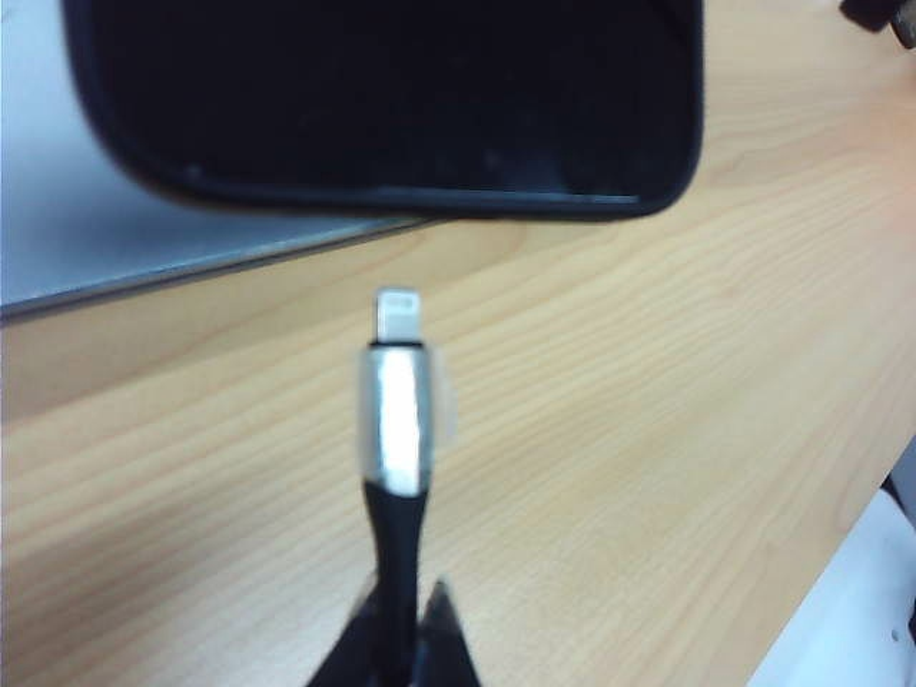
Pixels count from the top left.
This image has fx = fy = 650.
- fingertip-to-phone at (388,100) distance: 3 inches
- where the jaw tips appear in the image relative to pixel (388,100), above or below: below
